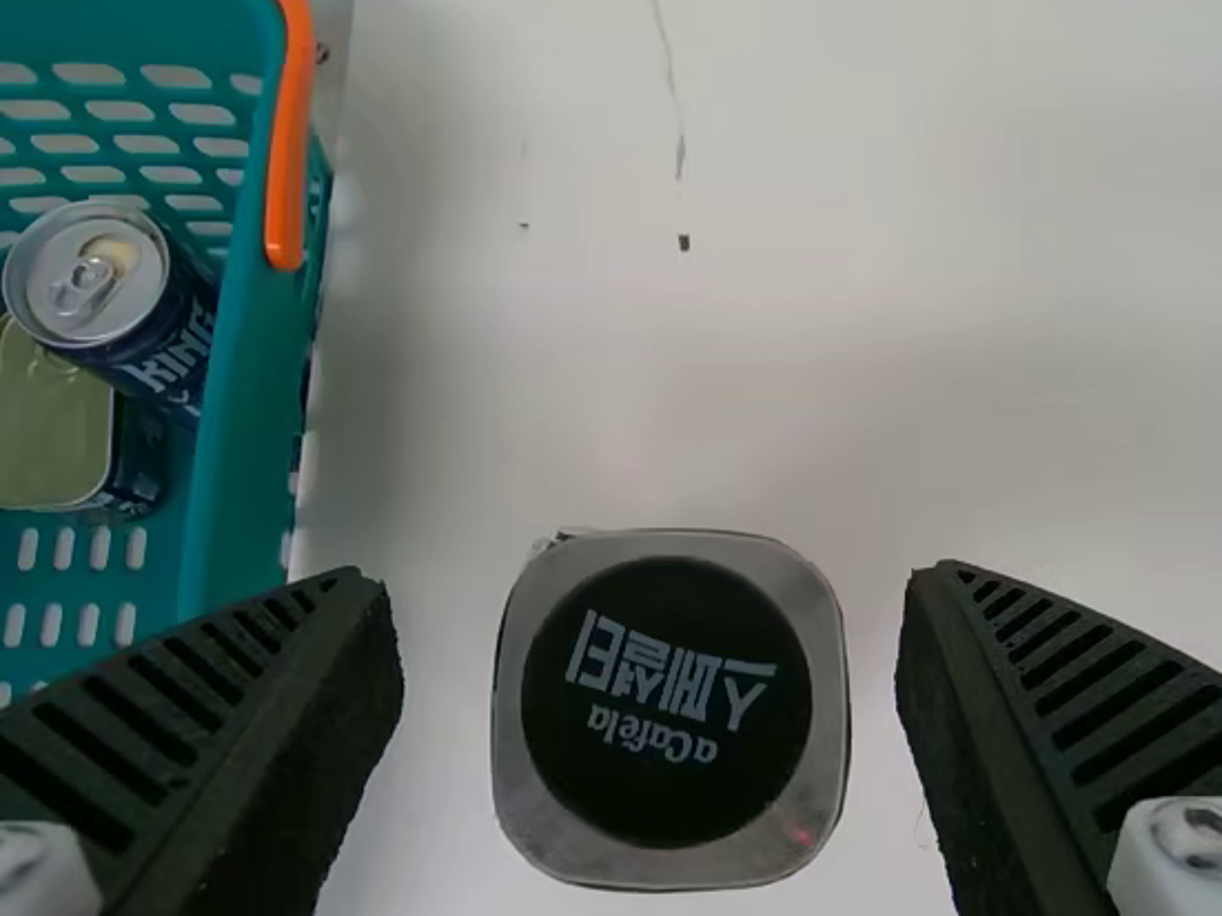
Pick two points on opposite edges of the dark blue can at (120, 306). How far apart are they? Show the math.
Real span ~ 5.2 cm
Edge pixels: (87, 366), (163, 233)
Span in pixels = sqrt((163 - 87)**2 + (366 - 233)**2) = 153 px
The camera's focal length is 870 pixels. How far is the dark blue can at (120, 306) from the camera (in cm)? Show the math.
Distance = focal length * real span / span in pixels = 870 * 5.2 / 153 = 29.6 cm
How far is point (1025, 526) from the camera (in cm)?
29.4
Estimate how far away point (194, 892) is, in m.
0.07
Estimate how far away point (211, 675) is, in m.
0.09
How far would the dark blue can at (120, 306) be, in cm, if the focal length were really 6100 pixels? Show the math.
Distance = focal length * real span / span in pixels = 6100 * 5.2 / 153 = 207.3 cm
